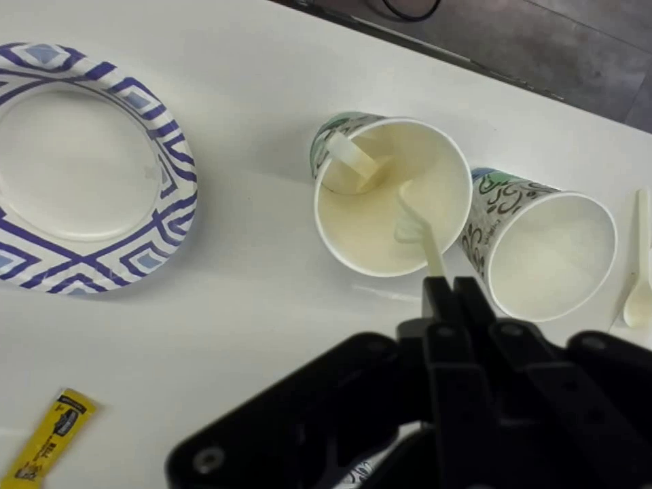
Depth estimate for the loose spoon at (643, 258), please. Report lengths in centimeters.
Around 43.7 centimeters.

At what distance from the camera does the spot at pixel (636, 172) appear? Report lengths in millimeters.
Looks like 411 millimeters.

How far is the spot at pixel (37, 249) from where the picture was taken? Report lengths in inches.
Close to 13.1 inches.

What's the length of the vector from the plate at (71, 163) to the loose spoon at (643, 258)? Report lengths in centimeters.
I'd say 47.0 centimeters.

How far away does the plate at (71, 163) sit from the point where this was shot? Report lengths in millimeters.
333 millimeters from the camera.

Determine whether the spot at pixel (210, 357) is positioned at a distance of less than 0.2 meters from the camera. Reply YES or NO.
NO

